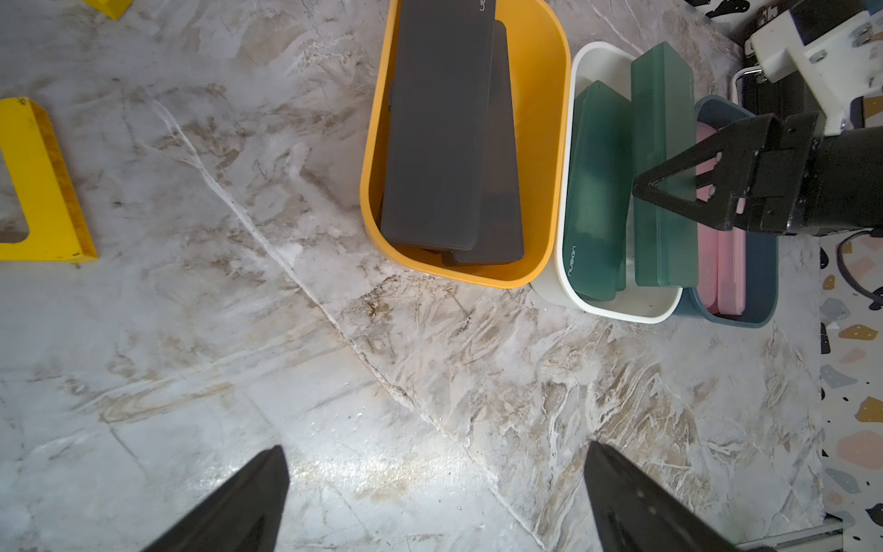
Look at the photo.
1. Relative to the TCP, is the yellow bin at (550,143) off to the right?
Yes.
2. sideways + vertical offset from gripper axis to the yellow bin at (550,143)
Right by 4.0 inches; up by 2.8 inches.
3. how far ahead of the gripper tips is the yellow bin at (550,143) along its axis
Approx. 9.5 inches.
